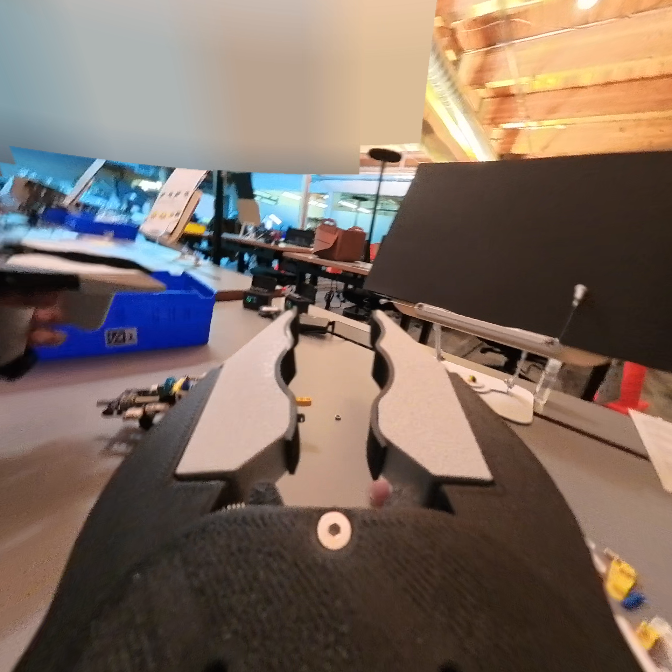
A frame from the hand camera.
(1) Need the camera-distance difference: point (534, 103) minus the model at (152, 396). Answer in m. A rough figure will do.
Solution: 3.9
(2) Need the camera-distance difference: point (348, 257) minus point (445, 420). Answer in m. A rough figure will do.
Solution: 2.5
(3) Need the camera-distance difference: point (479, 0) minus point (362, 381). Answer in m. A rough figure will do.
Solution: 2.0
